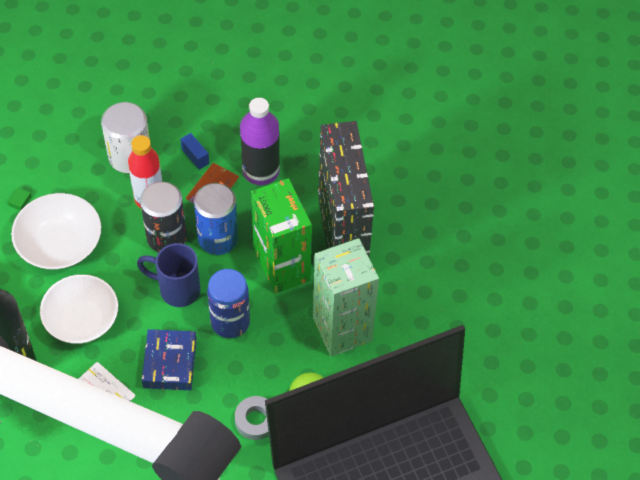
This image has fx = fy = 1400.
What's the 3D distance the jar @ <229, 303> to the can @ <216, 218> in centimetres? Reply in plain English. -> The segment joining the jar @ <229, 303> and the can @ <216, 218> has a length of 15 cm.
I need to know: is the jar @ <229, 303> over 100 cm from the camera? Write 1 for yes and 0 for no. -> 1
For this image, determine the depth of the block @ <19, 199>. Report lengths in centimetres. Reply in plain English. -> From where the picture was taken, the block @ <19, 199> is about 234 cm away.
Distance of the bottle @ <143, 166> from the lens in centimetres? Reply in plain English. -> The bottle @ <143, 166> sits 225 cm from the camera.
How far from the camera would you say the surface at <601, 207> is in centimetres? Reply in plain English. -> Along the camera's viewing axis, the surface at <601, 207> is 237 cm out.
